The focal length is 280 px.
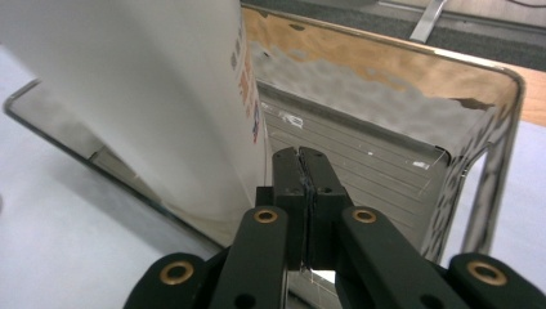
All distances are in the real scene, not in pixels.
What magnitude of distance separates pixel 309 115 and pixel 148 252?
0.161 meters

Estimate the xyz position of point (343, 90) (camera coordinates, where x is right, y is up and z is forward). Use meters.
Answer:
(0.055, 0.049, 0.218)

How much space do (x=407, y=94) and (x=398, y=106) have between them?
0.012 meters

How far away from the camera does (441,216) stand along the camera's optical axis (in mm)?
170

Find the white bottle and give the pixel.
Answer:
[160,97]

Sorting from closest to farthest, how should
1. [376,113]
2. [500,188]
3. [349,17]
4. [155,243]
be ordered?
1. [500,188]
2. [155,243]
3. [376,113]
4. [349,17]

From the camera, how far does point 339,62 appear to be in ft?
0.652

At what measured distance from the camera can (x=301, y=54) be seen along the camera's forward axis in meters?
0.212

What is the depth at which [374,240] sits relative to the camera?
6.2 centimetres

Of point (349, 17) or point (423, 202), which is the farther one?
point (349, 17)

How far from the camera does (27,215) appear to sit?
0.216m

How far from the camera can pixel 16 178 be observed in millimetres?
238

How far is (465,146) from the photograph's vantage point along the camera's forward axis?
183 mm

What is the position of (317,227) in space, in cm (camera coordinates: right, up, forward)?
(1.3, -2.1, 7.9)

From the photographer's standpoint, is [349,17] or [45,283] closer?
[45,283]

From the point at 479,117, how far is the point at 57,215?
12.00 inches

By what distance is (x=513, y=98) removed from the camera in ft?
0.463

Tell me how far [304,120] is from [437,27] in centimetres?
135.4
